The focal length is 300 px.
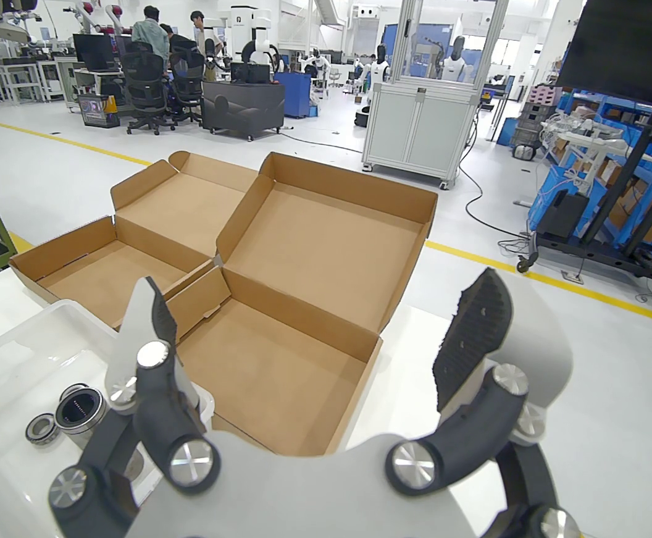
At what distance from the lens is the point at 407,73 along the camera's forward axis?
2.59m

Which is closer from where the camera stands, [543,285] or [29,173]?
[543,285]

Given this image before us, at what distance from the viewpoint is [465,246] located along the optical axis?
2017mm

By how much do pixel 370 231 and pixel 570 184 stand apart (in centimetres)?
232.9

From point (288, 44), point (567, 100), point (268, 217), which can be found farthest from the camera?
point (288, 44)

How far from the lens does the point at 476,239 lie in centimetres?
211.5

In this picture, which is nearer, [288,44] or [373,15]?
[373,15]

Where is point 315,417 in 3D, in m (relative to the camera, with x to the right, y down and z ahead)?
(-0.016, 0.202, 0.405)

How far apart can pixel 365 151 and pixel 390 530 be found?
3155 millimetres

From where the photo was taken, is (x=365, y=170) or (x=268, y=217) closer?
(x=268, y=217)

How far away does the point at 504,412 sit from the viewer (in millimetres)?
68

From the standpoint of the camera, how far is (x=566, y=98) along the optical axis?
3761 millimetres

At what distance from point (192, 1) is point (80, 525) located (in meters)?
8.09

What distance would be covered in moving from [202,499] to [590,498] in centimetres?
132.7

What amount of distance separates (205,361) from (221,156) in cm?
292.7

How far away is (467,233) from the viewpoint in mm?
2181

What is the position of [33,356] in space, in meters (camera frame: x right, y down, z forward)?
(-0.412, 0.123, 0.382)

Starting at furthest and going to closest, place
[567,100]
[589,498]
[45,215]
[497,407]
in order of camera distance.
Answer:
[567,100] → [45,215] → [589,498] → [497,407]

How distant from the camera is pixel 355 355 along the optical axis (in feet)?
1.58

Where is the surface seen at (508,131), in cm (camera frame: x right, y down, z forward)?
(298.1, -226.3, 471.6)

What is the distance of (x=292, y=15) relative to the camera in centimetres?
563.2

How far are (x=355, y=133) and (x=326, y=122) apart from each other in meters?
0.66

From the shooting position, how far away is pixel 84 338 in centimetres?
44.2
